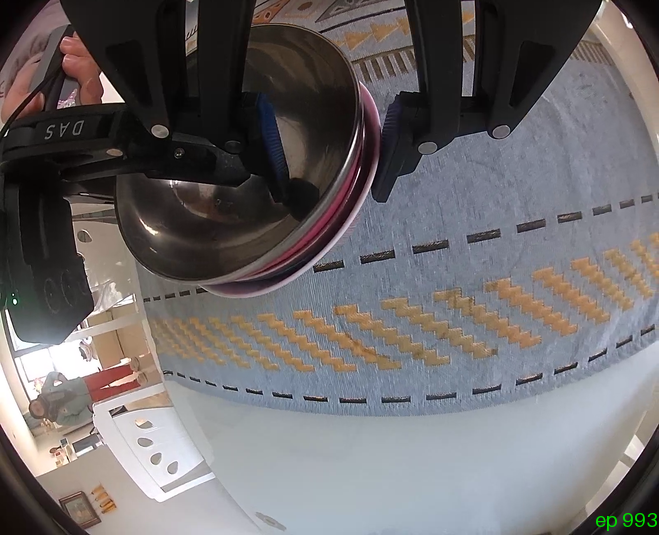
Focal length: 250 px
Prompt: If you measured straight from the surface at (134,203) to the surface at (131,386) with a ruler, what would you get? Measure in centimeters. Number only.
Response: 60

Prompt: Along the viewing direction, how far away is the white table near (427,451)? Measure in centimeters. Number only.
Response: 18

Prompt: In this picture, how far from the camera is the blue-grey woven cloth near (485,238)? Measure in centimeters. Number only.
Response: 15

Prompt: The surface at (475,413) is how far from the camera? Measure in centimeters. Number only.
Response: 16

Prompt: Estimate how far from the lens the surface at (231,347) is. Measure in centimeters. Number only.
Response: 25

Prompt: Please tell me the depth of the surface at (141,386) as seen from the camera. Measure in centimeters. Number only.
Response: 44

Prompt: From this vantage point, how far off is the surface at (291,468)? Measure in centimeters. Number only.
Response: 25

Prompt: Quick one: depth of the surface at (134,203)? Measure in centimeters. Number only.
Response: 13

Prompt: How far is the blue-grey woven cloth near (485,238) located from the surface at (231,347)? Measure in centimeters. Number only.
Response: 26

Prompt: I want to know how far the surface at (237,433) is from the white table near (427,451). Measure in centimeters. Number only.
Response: 25

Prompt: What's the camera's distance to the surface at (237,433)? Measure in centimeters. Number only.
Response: 27

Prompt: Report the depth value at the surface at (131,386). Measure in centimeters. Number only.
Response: 43

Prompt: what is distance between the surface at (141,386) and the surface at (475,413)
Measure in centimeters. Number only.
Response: 69

